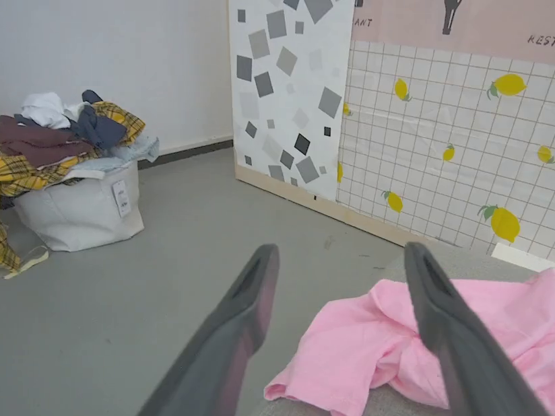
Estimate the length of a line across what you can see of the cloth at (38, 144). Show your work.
Real size ≈ 10.7 cm
Edge pixels: (34, 166), (43, 127)
Apparent size = √((43 − 34)² + (166 − 127)²) = 40 px
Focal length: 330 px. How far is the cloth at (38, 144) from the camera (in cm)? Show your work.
Distance from the camera = focal length × real size / apparent size = 330 × 10.7 / 40 = 88.3 cm
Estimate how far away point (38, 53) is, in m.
1.137
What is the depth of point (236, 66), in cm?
126.2
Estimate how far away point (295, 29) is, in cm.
106.6
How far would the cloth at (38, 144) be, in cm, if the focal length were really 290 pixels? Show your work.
Distance from the camera = focal length × real size / apparent size = 290 × 10.7 / 40 = 77.6 cm
